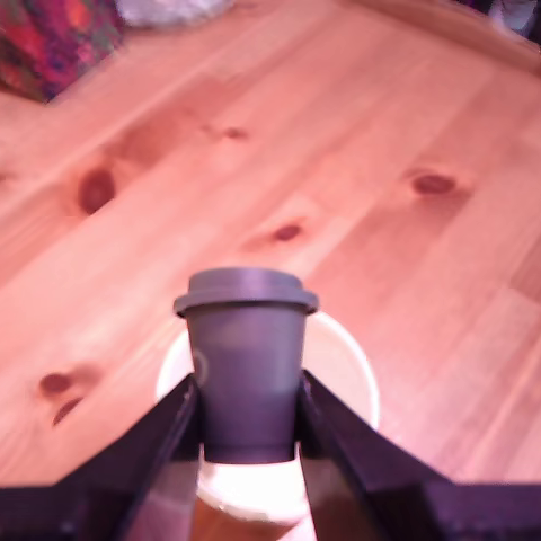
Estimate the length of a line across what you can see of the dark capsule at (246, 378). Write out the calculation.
Physical size ≈ 4.3 cm
Edge pixels: (246, 267), (246, 464)
Apparent size = 464 - 267 = 197 px
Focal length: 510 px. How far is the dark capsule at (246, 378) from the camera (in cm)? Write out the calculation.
Depth = focal length * physical size / apparent size = 510 * 4.3 / 197 = 11.1 cm
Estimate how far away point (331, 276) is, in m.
0.312
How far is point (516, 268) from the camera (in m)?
0.311
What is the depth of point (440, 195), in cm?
34.6
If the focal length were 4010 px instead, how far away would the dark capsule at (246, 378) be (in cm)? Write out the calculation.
Depth = focal length * physical size / apparent size = 4010 * 4.3 / 197 = 87.5 cm
